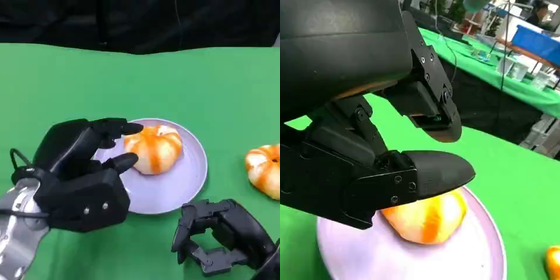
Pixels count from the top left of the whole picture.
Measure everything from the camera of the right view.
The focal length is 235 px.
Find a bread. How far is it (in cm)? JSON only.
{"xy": [425, 218], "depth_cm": 22.7}
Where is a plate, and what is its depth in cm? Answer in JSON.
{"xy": [479, 256], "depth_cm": 25.2}
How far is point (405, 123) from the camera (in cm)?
46.8
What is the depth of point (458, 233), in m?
0.269
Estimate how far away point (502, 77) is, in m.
0.826
